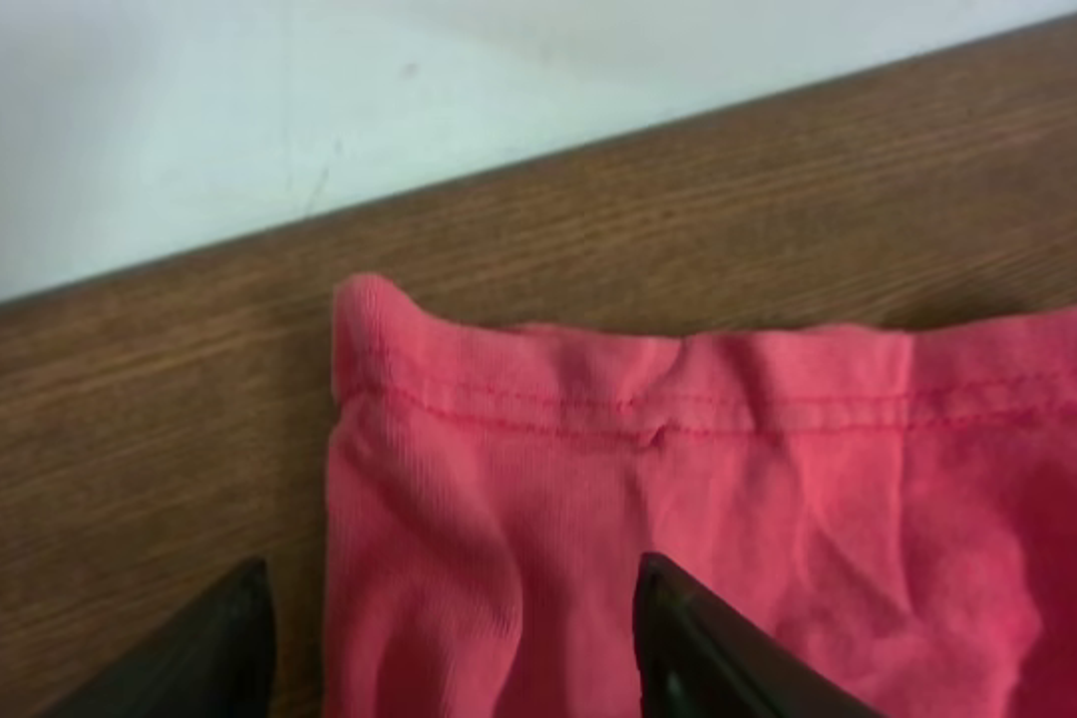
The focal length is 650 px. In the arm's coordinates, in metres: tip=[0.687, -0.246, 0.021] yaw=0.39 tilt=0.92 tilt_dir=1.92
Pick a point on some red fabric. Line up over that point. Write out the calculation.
Red fabric: at (848, 465)
Where the gripper would land: (446, 599)
Error right in the image ≈ 0.075 m
Error up in the image ≈ 0.024 m
Image right, in the arm's axes = (cos(yaw), sin(yaw)) = (cos(0.39), sin(0.39)) = (0.925, 0.380)
Image up, in the arm's axes = (-sin(yaw), cos(yaw)) = (-0.380, 0.925)
Move = error right * image right + error up * image up = 0.075 * (0.925, 0.380) + 0.024 * (-0.380, 0.925) = (0.060, 0.051) m
Target = tip + move = (0.687, -0.246) + (0.060, 0.051) = (0.747, -0.195) m
Distance to move = sqrt(0.060^2 + 0.051^2) = 0.079 m
Already lined up (within 0.02 m)? 0.079 >= 0.02, so no
